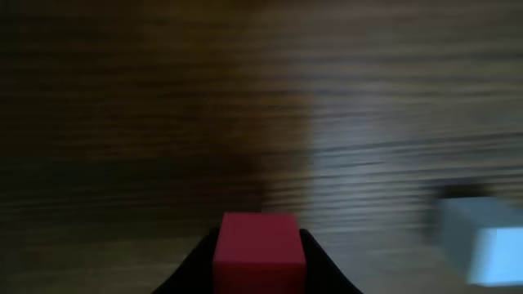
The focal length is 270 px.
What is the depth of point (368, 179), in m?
0.12
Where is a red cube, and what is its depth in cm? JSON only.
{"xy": [258, 262], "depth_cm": 7.2}
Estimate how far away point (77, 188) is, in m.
0.12
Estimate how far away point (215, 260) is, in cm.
7.3
